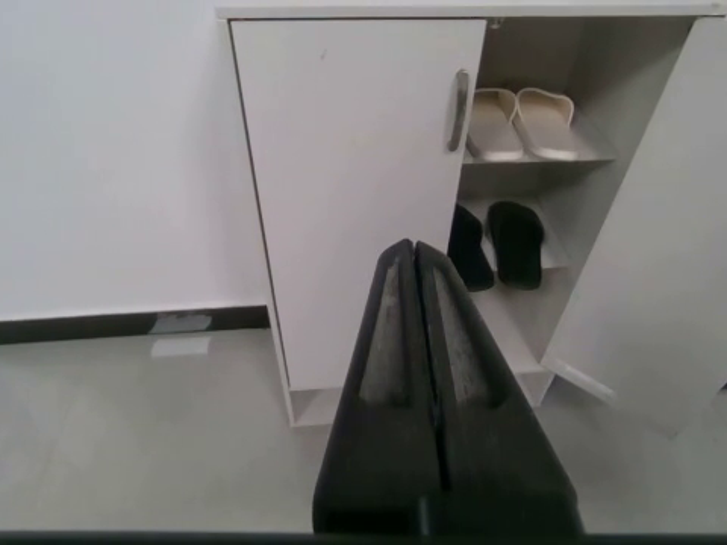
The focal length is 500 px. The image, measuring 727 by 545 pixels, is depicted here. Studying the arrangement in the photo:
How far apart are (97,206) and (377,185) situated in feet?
1.835

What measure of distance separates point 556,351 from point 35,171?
3.281 ft

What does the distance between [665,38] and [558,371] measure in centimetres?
59.8

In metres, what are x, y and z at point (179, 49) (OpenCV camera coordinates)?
(-0.278, -0.336, 0.746)

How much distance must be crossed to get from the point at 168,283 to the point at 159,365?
0.615ft

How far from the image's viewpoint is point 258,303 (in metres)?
1.119

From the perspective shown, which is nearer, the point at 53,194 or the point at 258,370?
the point at 53,194

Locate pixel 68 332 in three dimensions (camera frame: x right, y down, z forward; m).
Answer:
(-0.658, 0.134, 1.100)

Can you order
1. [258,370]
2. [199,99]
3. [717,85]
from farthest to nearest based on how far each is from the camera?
[258,370] → [199,99] → [717,85]

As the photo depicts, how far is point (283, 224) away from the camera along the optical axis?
2.321 feet

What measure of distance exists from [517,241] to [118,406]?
864mm

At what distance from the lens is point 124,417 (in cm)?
100.5

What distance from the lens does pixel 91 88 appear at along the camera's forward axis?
0.767m

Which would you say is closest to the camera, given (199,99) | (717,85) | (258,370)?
(717,85)

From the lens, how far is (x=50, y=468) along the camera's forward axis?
92.6 centimetres

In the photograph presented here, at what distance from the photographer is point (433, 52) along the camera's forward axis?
55.7 cm

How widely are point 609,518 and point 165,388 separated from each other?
0.941 metres

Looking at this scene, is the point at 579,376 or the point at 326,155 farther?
the point at 579,376

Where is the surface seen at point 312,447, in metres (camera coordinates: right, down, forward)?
(-0.103, 0.354, 0.989)

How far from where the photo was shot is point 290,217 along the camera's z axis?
2.287 ft

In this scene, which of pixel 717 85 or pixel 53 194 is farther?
pixel 53 194

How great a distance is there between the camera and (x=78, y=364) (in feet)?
3.546

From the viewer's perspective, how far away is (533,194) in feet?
3.303
